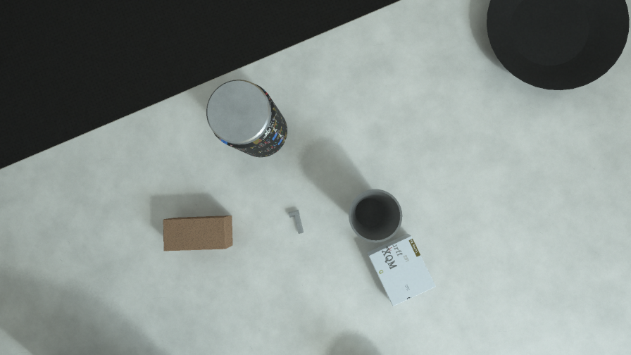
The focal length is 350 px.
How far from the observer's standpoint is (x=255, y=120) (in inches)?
17.33

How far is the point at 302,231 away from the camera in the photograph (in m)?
0.57

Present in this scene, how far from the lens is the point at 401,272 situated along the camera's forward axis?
1.785 feet

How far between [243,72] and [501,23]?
0.43m

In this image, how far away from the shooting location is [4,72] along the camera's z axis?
147.3 centimetres

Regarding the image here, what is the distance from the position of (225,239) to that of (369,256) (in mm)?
225

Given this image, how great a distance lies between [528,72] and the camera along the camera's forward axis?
559 millimetres

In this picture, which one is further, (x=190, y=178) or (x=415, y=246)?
(x=190, y=178)

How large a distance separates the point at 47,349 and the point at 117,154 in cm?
34.8

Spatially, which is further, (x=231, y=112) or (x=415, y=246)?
(x=415, y=246)

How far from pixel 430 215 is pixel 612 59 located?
365mm

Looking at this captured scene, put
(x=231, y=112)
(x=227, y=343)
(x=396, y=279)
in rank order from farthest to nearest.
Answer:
(x=227, y=343) → (x=396, y=279) → (x=231, y=112)

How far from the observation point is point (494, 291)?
1.841 ft

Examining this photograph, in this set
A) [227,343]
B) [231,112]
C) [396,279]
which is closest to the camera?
[231,112]

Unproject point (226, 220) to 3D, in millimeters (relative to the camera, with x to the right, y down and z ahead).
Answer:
(-140, 68, 556)

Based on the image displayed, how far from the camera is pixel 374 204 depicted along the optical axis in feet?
1.88

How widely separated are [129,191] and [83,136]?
126 millimetres

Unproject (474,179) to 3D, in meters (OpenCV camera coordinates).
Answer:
(0.256, 0.003, 0.570)

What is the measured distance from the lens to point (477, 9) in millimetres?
581

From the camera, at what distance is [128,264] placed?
59.3cm

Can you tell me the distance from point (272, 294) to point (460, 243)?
0.32 metres

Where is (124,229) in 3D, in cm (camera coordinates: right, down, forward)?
(-32.3, 8.7, 59.6)

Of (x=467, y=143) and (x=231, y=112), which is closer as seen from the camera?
(x=231, y=112)
